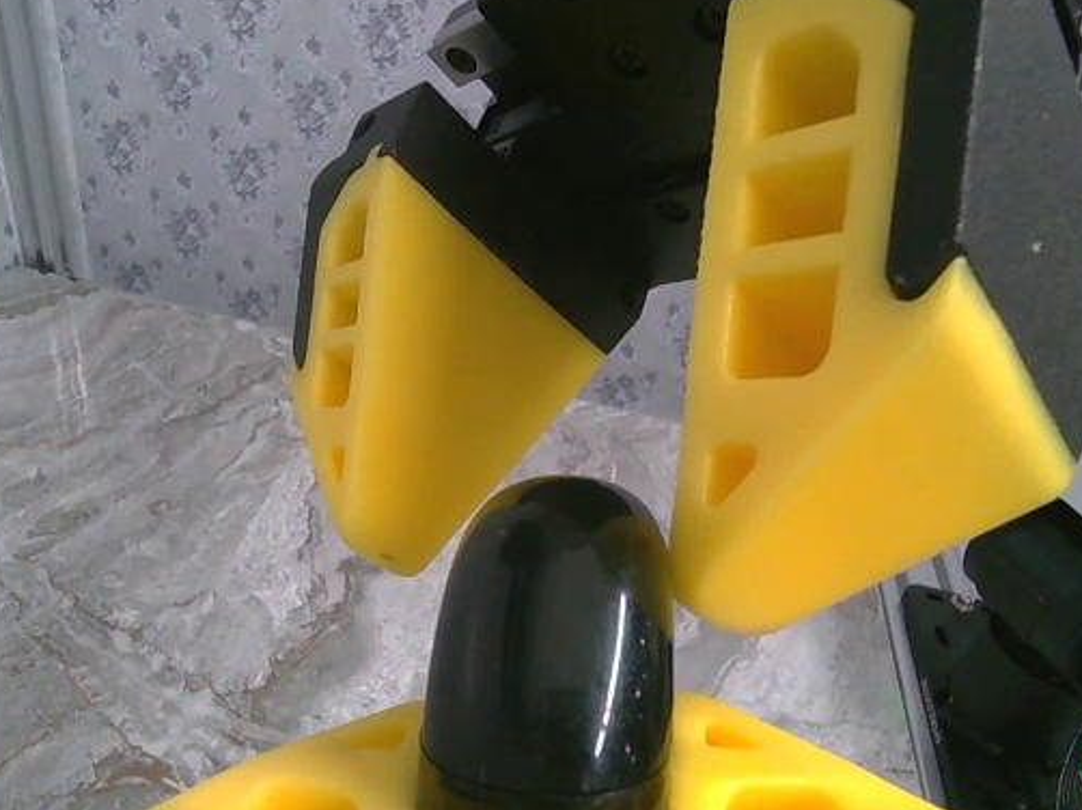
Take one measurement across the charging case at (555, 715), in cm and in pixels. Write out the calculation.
Actual size: about 1.9 cm
Edges: (426, 708), (671, 722)
Apparent size = sqrt((671 - 426)^2 + (722 - 708)^2) = 245 px
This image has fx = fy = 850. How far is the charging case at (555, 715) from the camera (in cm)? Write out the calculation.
Distance = focal length * actual size / apparent size = 850 * 1.9 / 245 = 6.6 cm
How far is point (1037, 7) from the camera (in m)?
0.08
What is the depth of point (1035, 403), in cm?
7.7
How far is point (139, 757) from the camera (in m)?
0.37
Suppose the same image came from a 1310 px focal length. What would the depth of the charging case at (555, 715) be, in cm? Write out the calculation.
Distance = focal length * actual size / apparent size = 1310 * 1.9 / 245 = 10.2 cm
